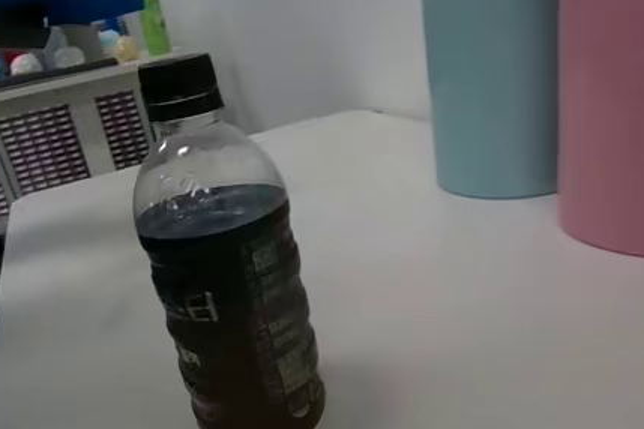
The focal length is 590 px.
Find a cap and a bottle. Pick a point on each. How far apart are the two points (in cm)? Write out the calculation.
Cap: pixel (168, 90), depth: about 22.5 cm
Bottle: pixel (218, 240), depth: about 23.4 cm
Gap in the image plane: about 6.0 cm
Depth gap = 23.4 - 22.5 = 0.9 cm
Total distance = sqrt(gap in the image plane^2 + depth gap^2) = sqrt(6.0^2 + 0.9^2) = 6.1 cm
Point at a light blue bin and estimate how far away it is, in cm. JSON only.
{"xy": [491, 14], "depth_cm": 46.7}
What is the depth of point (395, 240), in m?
0.499
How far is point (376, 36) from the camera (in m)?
0.916
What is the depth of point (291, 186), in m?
0.696
